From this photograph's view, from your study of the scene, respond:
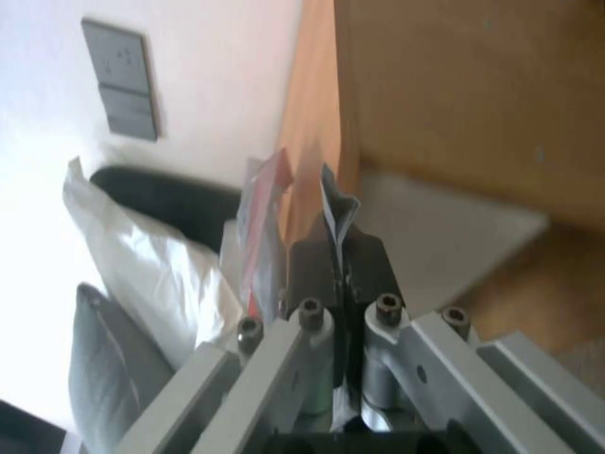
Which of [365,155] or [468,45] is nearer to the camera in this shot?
[365,155]

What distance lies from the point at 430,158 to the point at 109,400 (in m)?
0.65

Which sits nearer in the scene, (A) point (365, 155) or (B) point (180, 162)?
(A) point (365, 155)

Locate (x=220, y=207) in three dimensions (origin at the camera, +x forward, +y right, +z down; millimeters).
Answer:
(717, -196, -34)

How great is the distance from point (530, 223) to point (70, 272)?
45.75 inches

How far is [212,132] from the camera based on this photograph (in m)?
0.61

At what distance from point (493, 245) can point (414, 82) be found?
11.8 centimetres

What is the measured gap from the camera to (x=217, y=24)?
468mm

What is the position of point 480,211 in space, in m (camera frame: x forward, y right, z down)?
(0.215, 0.125, -0.008)

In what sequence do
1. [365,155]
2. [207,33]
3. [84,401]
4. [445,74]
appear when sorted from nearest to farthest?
[365,155] < [445,74] < [207,33] < [84,401]

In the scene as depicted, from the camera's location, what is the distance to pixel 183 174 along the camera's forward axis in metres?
0.69

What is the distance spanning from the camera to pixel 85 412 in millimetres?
591

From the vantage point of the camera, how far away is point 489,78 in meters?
0.25

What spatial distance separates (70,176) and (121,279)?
18.3 centimetres

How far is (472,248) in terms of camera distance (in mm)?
247

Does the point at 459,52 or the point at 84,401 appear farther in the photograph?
the point at 84,401

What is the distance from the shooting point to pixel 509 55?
0.28 meters

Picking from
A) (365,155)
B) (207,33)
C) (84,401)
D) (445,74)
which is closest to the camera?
(365,155)

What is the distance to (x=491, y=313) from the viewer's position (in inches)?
20.25

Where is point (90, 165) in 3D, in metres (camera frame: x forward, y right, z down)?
(0.664, -0.469, -0.100)

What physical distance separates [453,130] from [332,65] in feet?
0.30

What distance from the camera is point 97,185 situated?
0.67m

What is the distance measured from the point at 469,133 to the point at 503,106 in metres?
0.05
